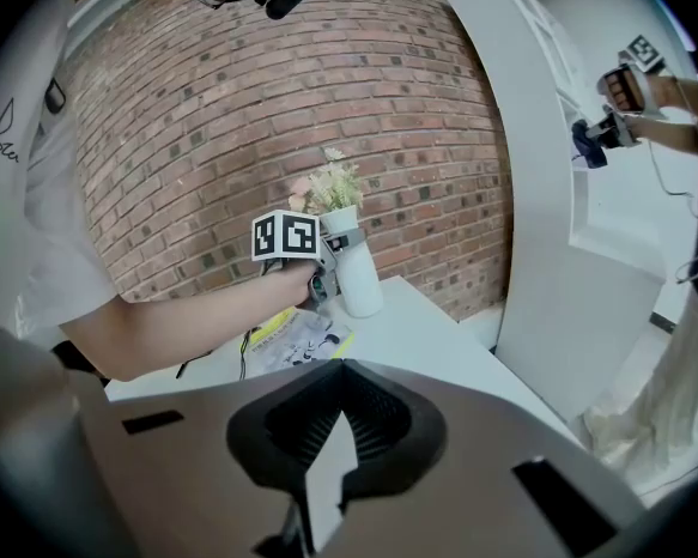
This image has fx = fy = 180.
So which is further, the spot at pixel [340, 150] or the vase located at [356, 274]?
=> Comparing how far the spot at pixel [340, 150] and the vase located at [356, 274] are from the camera, the farther is the spot at pixel [340, 150].
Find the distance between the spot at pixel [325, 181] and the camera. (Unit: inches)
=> Relative to the camera, the spot at pixel [325, 181] sits at a depth of 11.5 in.
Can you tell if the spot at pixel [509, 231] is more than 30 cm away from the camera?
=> Yes
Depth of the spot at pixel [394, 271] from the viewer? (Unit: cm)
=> The range from the camera to the spot at pixel [394, 271] is 60.0 cm.
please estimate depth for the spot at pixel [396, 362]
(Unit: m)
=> From the lens, the spot at pixel [396, 362] is about 0.280 m away.
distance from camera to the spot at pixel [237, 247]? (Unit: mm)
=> The depth of the spot at pixel [237, 247] is 468 mm.
